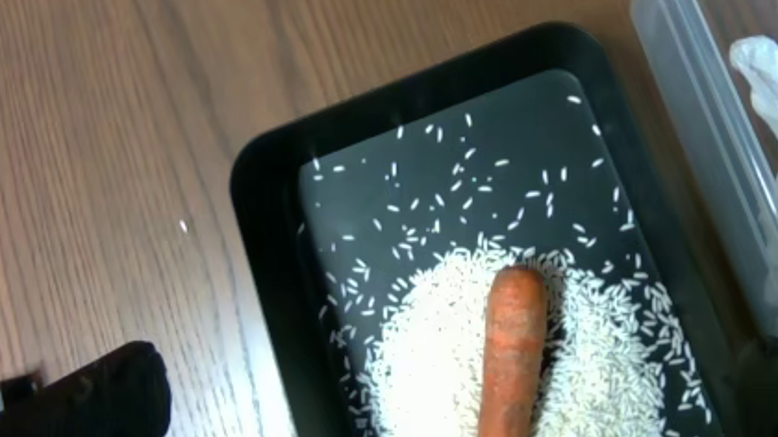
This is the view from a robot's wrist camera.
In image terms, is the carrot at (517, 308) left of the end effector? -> no
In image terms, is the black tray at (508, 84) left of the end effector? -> no
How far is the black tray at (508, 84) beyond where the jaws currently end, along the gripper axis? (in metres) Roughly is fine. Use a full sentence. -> Counting only the direction the gripper points, the black tray at (508, 84) is ahead of the jaw tips by 0.23m.
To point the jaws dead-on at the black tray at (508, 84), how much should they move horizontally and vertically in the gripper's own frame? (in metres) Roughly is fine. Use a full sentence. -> The sideways and vertical offset from the gripper's axis to the black tray at (508, 84) is 0.03m to the right and 0.03m down.
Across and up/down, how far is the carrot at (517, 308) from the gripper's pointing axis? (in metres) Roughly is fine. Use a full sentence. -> Aligning the claw with the carrot at (517, 308) in the gripper's own frame takes 0.03m to the right and 0.10m down.
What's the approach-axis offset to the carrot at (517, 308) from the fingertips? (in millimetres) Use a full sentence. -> The approach depth from the fingertips to the carrot at (517, 308) is about 140mm.
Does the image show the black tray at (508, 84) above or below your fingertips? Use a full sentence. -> The black tray at (508, 84) appears above the fingertips in the image.
